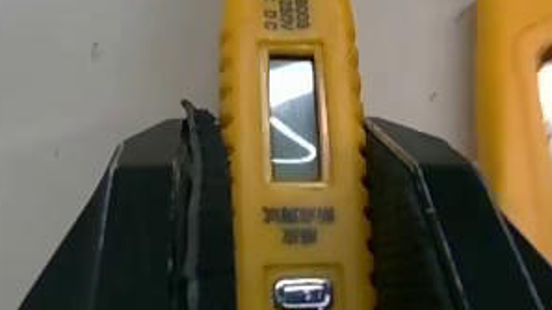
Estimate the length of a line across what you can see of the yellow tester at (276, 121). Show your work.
Actual size ≈ 1.7 cm
Edges: (222, 125), (361, 117)
Apparent size = √((361 − 222)² + (125 − 117)²) = 139 px
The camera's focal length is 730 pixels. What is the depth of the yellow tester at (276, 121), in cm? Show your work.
Distance = focal length × actual size / apparent size = 730 × 1.7 / 139 = 8.9 cm
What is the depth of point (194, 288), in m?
0.062
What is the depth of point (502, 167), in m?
0.096
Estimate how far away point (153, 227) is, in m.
0.065
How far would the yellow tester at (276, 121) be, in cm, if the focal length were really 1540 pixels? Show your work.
Distance = focal length × actual size / apparent size = 1540 × 1.7 / 139 = 18.8 cm
